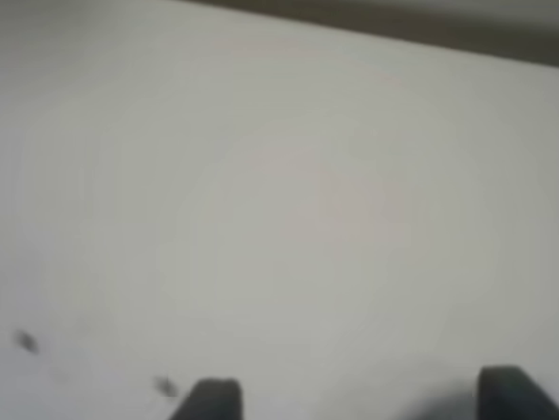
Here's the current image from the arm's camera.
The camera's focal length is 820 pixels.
> Point [71, 252] or point [372, 230], which one's closer?
point [372, 230]
> Range to point [30, 78]? A rough figure will do. Write numbers in words.
forty-nine centimetres
> Camera distance of point [448, 279]? A rough figure will do. Write numbers in words.
thirty-eight centimetres
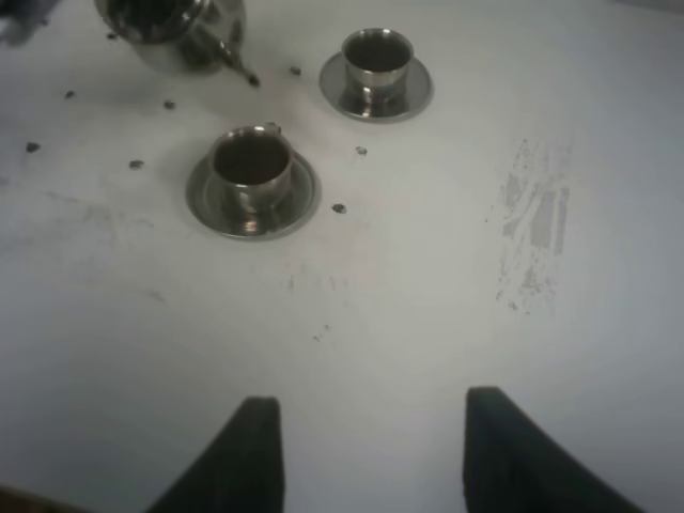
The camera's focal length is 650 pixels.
> Point [270, 43] or point [470, 182], which one's closer?
point [470, 182]
> Range to point [29, 79]? A rough figure will do. Write numbers in words.
fifty-five centimetres
> Camera distance of point [364, 205]? A rough figure will do. Write numbers in words.
forty-eight centimetres
